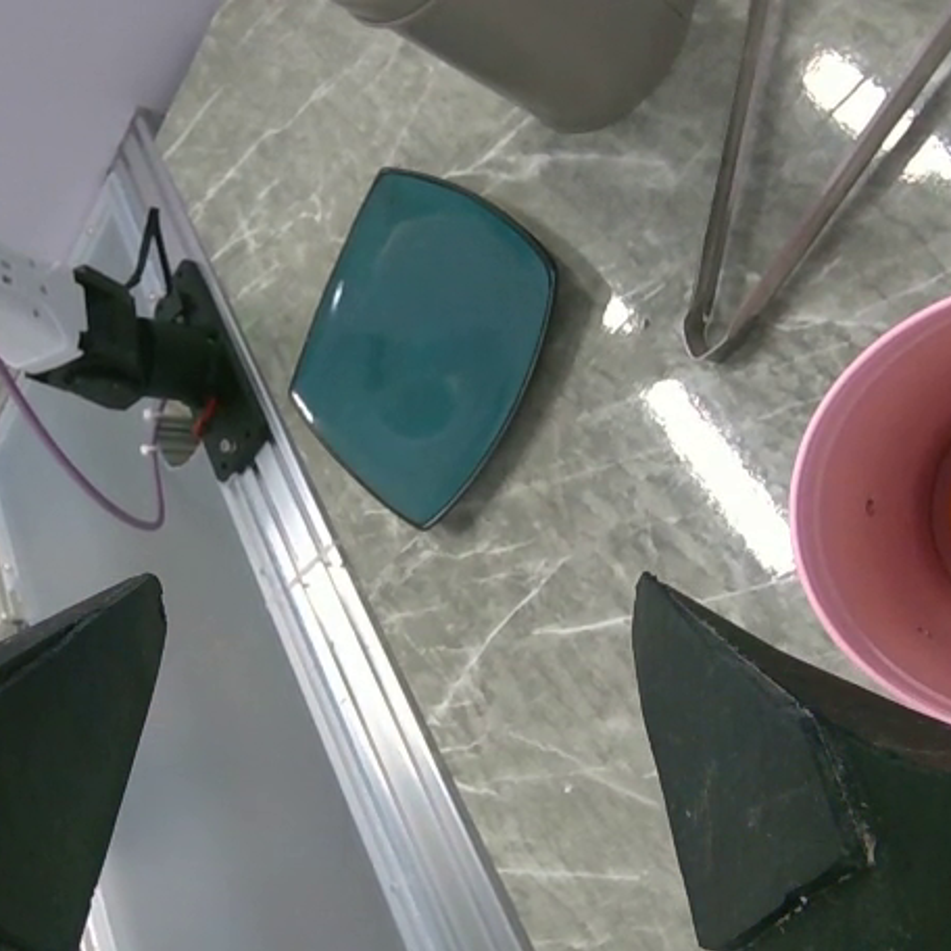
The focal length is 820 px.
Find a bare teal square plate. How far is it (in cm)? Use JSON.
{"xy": [428, 334], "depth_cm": 49.6}
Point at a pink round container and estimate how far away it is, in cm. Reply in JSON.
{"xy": [941, 662], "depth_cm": 23.3}
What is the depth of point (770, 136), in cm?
37.0
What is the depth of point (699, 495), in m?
0.390
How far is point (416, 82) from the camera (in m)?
0.530
